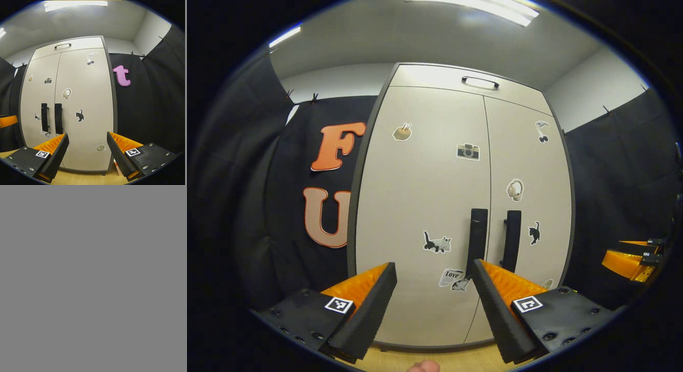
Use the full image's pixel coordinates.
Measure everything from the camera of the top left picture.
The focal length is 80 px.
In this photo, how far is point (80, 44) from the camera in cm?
43.1

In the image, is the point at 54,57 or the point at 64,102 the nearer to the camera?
the point at 64,102

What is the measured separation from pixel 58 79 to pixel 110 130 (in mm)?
345

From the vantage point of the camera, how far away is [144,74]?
0.77 meters

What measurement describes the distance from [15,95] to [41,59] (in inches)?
23.72

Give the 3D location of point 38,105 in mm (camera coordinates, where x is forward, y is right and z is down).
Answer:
(332, -263, 74)

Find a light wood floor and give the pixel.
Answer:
(85, 178)

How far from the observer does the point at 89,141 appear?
0.28m

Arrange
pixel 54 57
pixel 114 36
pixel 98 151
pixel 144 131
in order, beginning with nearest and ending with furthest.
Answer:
pixel 98 151 < pixel 54 57 < pixel 144 131 < pixel 114 36

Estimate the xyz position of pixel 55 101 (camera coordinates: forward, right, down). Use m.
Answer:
(0.335, -0.164, 0.043)

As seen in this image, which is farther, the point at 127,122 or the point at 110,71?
the point at 127,122

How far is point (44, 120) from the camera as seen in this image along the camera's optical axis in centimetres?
28.8

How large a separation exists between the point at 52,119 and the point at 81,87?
0.20 metres

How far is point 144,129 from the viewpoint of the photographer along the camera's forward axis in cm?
62.6

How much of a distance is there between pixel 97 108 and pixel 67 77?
207 millimetres

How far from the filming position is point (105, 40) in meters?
1.40

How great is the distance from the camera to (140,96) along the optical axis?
72.8 centimetres

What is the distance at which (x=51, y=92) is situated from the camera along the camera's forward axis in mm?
346
